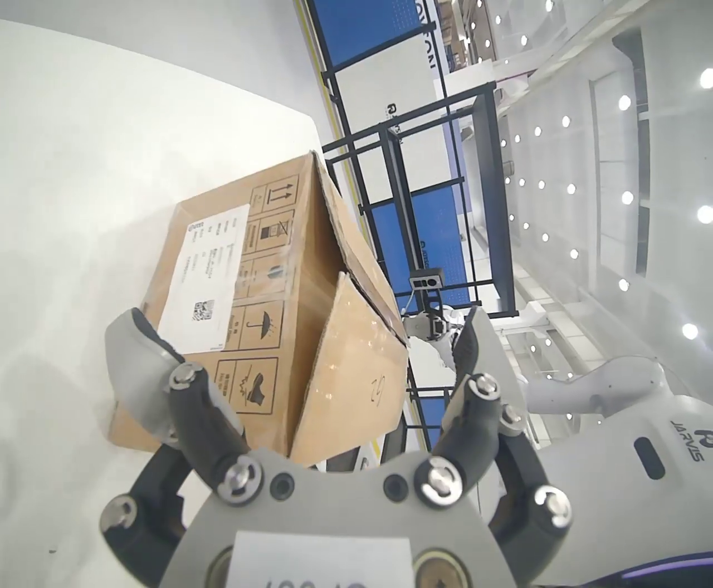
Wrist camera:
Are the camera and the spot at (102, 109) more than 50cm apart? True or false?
False.
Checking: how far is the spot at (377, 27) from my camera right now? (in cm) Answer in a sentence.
The estimated depth of the spot at (377, 27) from the camera is 237.3cm.
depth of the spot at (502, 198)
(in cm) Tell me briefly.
The spot at (502, 198) sits 88.3cm from the camera.
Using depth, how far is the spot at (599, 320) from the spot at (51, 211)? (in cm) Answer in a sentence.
Measured point to point, the spot at (599, 320) and the spot at (51, 211) are 662.5cm apart.
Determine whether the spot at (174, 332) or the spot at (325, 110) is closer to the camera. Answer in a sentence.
Depth-wise, of the spot at (174, 332) and the spot at (325, 110), the nearer is the spot at (174, 332).
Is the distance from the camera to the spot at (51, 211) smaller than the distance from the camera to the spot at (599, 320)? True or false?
True.
